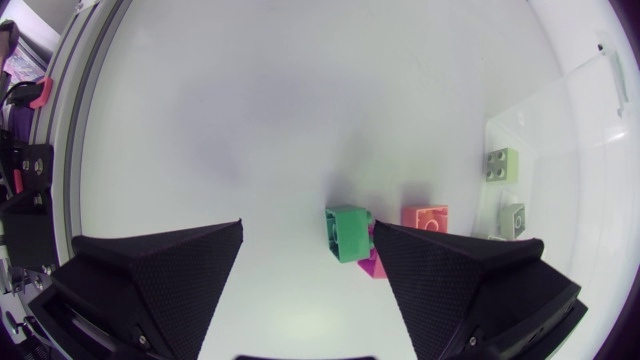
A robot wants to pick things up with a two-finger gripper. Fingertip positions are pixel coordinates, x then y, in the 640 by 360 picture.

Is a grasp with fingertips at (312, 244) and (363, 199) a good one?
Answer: Yes

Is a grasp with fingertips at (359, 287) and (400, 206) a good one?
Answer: No

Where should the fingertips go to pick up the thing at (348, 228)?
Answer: [[319, 271], [365, 185]]

